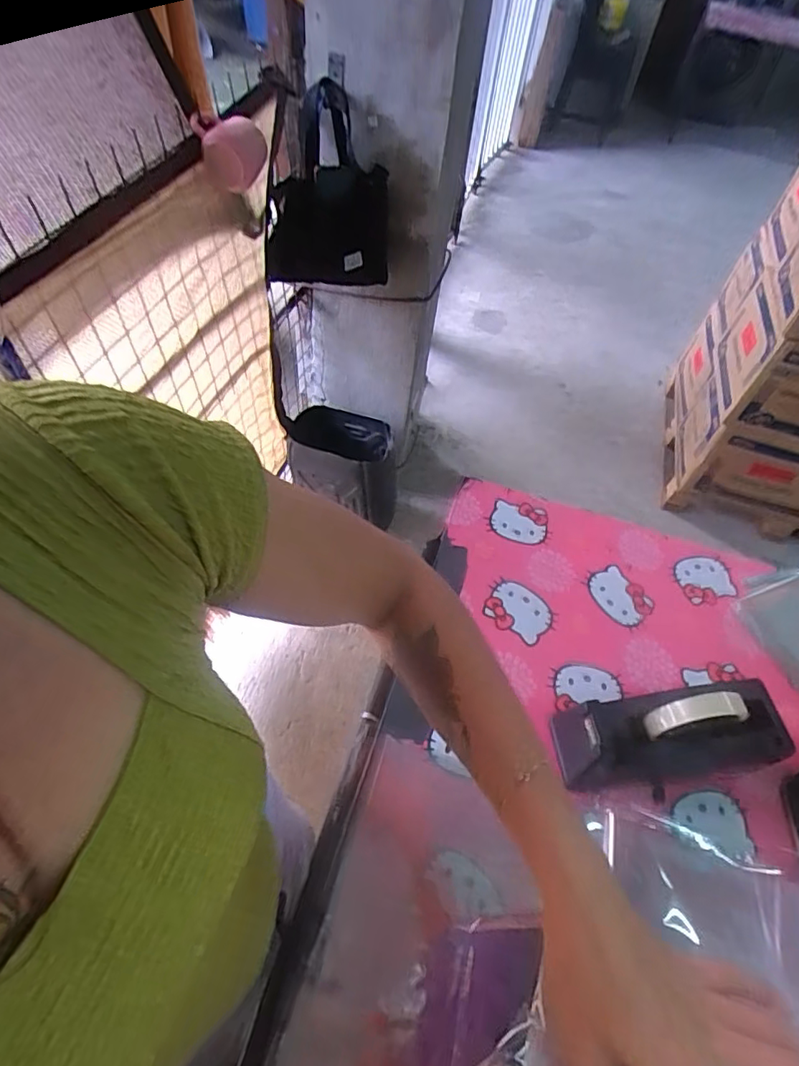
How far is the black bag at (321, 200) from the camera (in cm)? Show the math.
Opposite edges: (326, 77), (326, 286)
Actual size ≈ 43.1 cm
Apparent size = 286 - 77 = 209 px
Focal length ≈ 550 px
Distance = focal length × actual size / apparent size = 550 × 43.1 / 209 = 113.4 cm
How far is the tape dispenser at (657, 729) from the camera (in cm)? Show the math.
Opposite edges: (555, 752), (782, 720)
Actual size ≈ 22.9 cm
Apparent size = √((782 - 555)² + (752 - 720)²) = 229 px
Distance = focal length × actual size / apparent size = 550 × 22.9 / 229 = 55.0 cm
